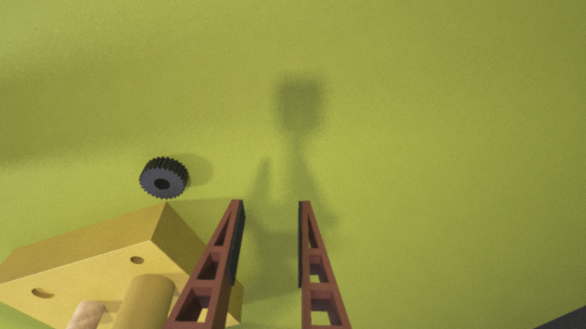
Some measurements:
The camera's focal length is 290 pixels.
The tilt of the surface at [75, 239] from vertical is 0°.
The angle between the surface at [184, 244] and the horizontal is 90°.
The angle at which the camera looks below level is 50°.
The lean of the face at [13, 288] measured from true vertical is 90°.
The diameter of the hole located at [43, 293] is 0.8 inches.
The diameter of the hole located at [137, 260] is 0.5 inches.
